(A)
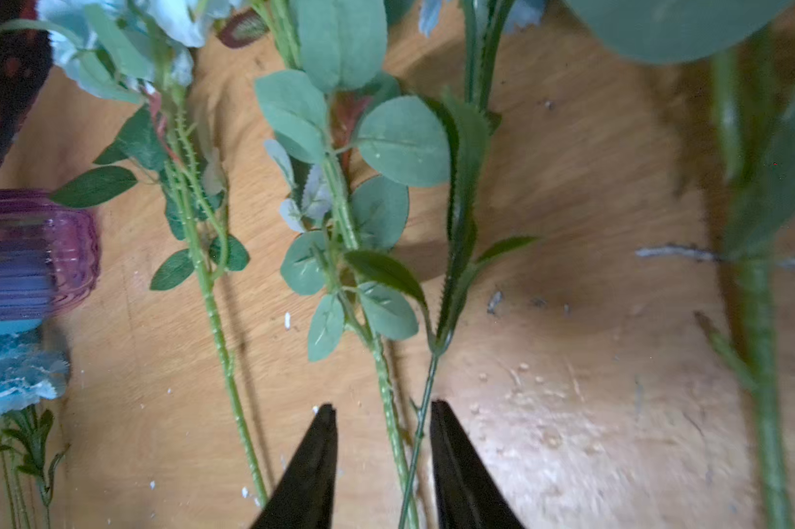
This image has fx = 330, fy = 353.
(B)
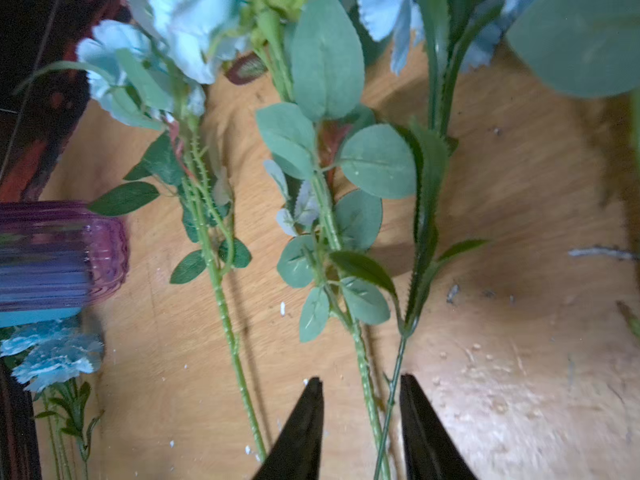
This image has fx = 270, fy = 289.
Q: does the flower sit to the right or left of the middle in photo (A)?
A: Left.
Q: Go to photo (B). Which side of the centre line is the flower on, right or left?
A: Left.
